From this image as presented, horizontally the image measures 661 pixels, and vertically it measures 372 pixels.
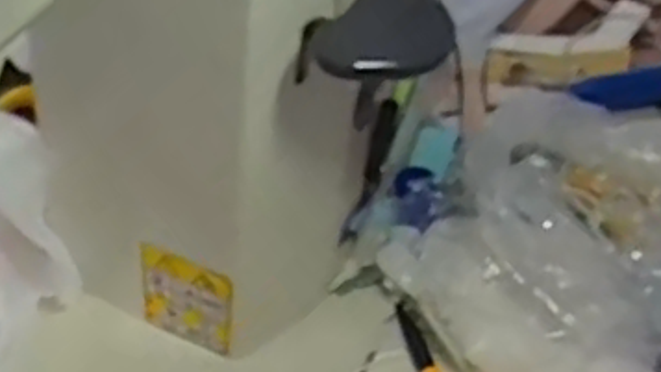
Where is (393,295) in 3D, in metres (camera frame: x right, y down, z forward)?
(0.032, 0.057, 0.578)

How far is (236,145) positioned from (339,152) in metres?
0.076

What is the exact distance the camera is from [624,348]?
1.709ft

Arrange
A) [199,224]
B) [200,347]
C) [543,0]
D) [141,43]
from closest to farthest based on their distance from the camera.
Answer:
[141,43] → [199,224] → [200,347] → [543,0]

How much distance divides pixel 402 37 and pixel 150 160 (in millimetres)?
130

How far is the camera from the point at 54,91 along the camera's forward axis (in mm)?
484

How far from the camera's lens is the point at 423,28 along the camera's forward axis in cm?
43.1

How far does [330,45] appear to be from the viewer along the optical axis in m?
0.417

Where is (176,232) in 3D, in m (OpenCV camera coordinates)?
(-0.072, 0.022, 0.506)

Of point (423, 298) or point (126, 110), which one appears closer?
point (126, 110)

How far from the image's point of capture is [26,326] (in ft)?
1.742

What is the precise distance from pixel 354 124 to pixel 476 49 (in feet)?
0.858

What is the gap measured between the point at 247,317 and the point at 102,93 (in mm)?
135

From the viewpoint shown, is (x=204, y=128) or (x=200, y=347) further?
(x=200, y=347)

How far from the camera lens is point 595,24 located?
78.7 cm

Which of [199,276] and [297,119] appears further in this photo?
[199,276]

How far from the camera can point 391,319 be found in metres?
0.573

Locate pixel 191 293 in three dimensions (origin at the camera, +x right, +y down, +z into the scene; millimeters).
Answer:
(-68, 52, 532)

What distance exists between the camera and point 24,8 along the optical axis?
0.785 feet

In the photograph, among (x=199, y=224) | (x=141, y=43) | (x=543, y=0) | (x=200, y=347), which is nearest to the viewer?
(x=141, y=43)

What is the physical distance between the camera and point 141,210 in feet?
1.657

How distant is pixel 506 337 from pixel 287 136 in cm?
15.1
